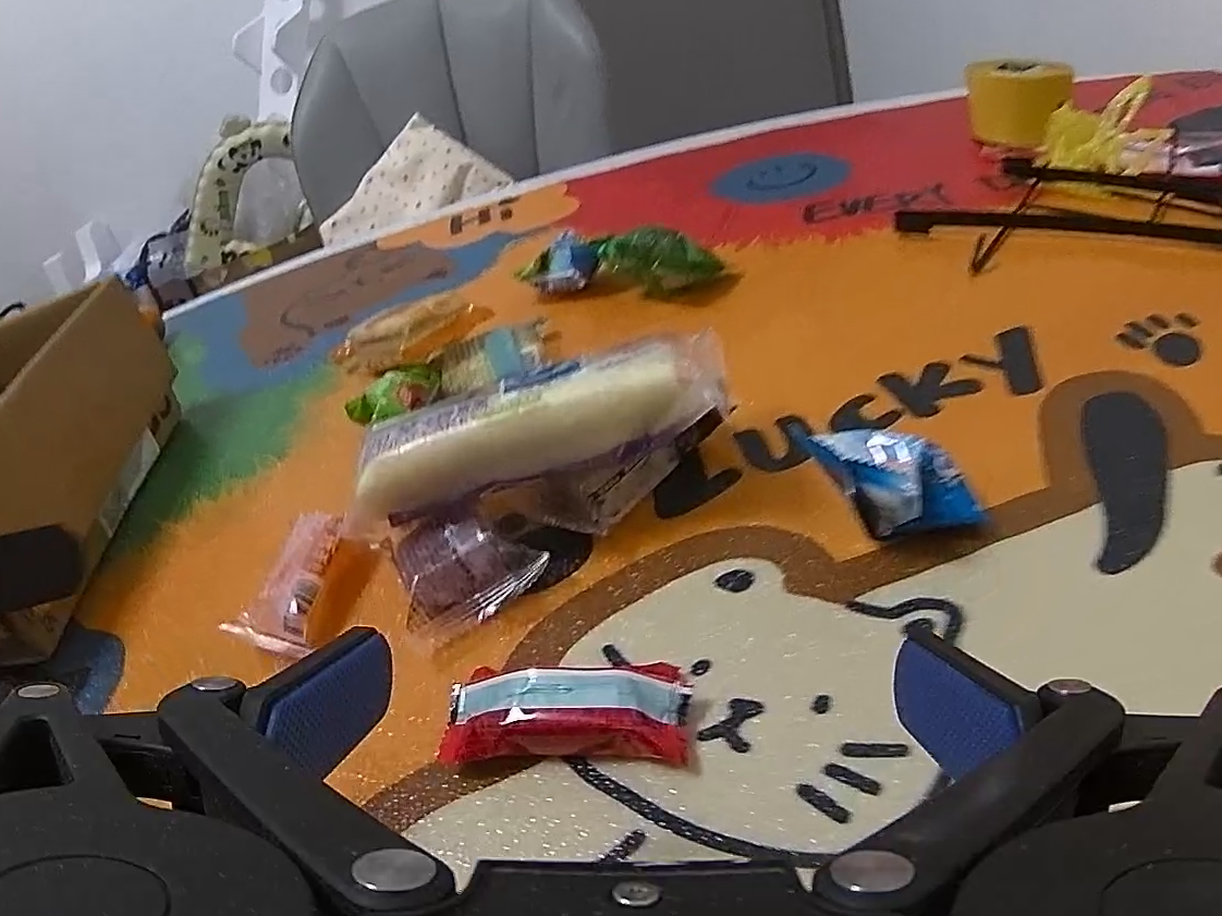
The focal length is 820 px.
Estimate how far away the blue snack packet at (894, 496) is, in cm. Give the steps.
Physical span ≈ 3.1 cm
Endpoints: (885, 430), (900, 534)
Apparent span = √((900 - 885)² + (534 - 430)²) = 105 px
Distance = focal length × physical span / apparent span = 820 × 3.1 / 105 = 24.2 cm
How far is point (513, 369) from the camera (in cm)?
34.4
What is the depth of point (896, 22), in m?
1.520
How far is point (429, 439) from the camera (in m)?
0.258
